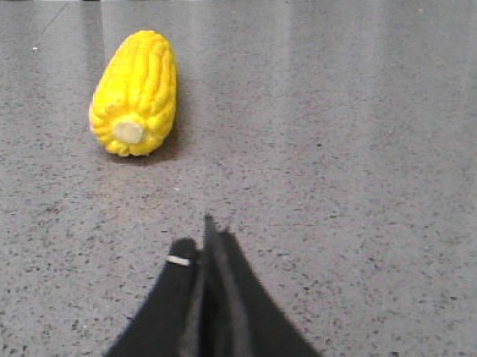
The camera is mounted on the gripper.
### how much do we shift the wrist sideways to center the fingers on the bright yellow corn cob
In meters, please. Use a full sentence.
Relative to the jaws, the side-to-side position of the bright yellow corn cob is 0.04 m to the left.

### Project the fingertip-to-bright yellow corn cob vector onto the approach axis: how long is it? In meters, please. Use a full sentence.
Along where the gripper points, the separation between its tips and the bright yellow corn cob is 0.23 m.

